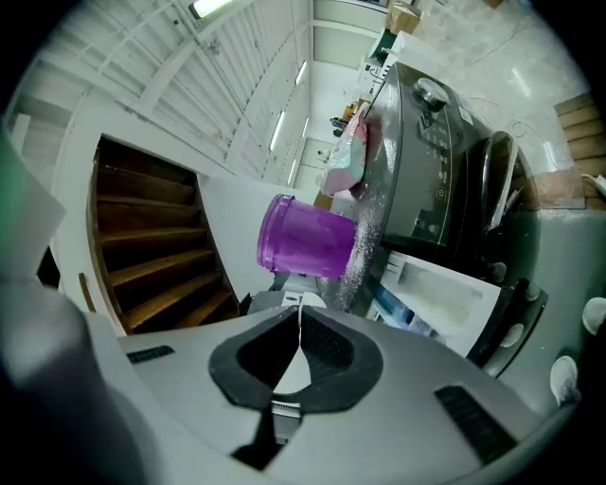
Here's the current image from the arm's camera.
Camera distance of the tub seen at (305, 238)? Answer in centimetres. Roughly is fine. It's 25 centimetres away.
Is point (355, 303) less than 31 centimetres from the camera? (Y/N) Y
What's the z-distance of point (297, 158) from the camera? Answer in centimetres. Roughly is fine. 475 centimetres from the camera.
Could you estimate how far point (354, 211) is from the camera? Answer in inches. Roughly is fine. It's about 12 inches away.
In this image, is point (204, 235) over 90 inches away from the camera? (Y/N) N
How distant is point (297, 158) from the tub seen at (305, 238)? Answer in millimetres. 5316 millimetres or so.
